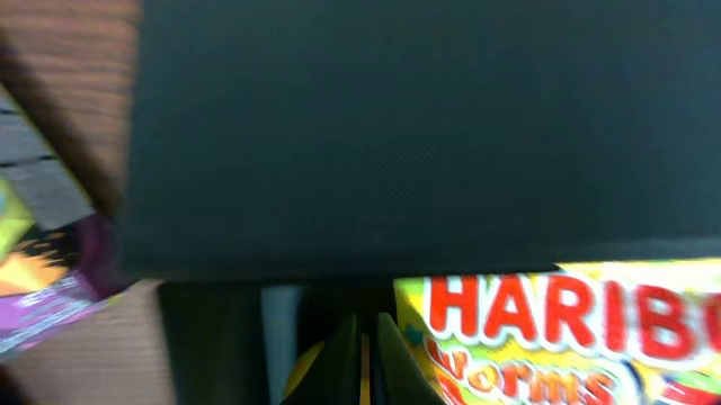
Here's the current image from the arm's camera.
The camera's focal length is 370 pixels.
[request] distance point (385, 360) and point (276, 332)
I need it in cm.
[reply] 9.4 centimeters
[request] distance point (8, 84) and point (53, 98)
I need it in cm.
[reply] 1.4 centimeters
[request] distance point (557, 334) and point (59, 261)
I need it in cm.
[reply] 16.4 centimeters
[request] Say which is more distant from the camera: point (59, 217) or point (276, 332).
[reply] point (276, 332)
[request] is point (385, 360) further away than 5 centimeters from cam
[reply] yes
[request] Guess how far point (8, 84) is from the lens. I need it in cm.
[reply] 12.5 centimeters
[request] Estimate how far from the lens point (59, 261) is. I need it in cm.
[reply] 11.2 centimeters
